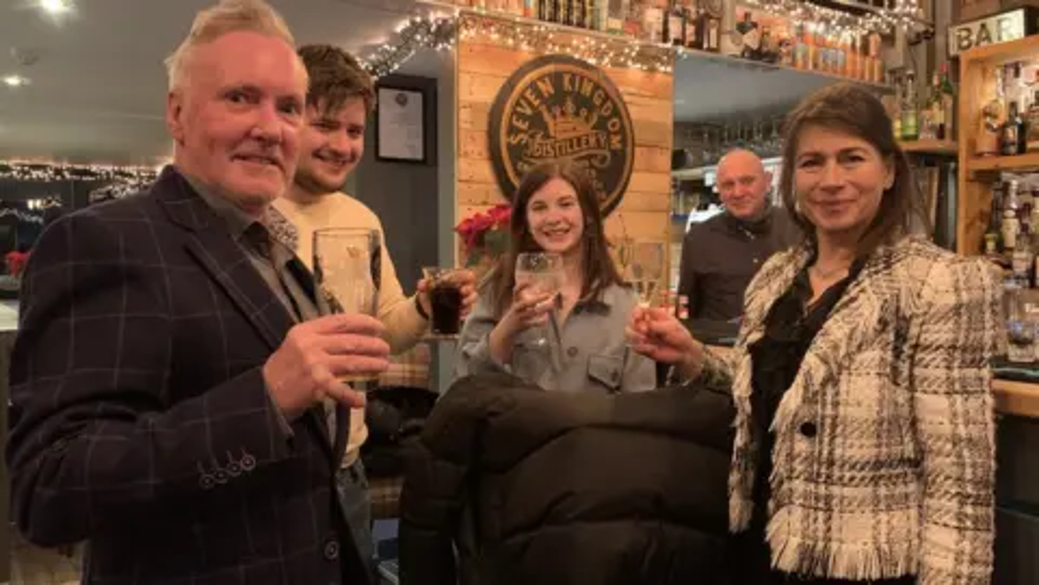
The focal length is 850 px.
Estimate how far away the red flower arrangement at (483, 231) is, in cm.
374.4
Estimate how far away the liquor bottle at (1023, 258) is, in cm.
402.9
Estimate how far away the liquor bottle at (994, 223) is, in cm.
458.2
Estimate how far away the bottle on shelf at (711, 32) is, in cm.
483.6
